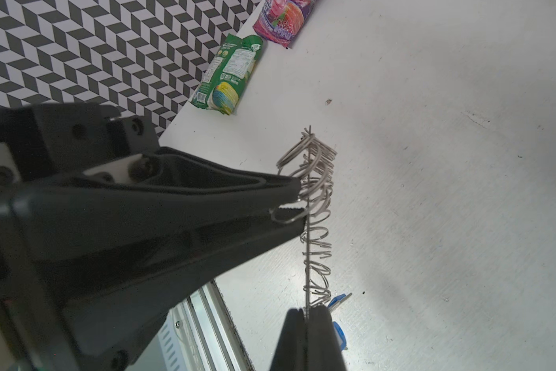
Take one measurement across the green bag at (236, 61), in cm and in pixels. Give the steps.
Real size: about 16.4 cm
Edges: (210, 109), (251, 35)
Apparent size = sqrt((251 - 210)^2 + (109 - 35)^2) = 85 px
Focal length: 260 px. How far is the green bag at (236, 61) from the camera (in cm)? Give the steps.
Distance = focal length * real size / apparent size = 260 * 16.4 / 85 = 50.2 cm
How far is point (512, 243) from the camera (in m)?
0.257
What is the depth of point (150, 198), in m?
0.081
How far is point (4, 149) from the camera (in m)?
0.086
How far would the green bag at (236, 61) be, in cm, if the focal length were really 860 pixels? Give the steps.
Distance = focal length * real size / apparent size = 860 * 16.4 / 85 = 165.9 cm
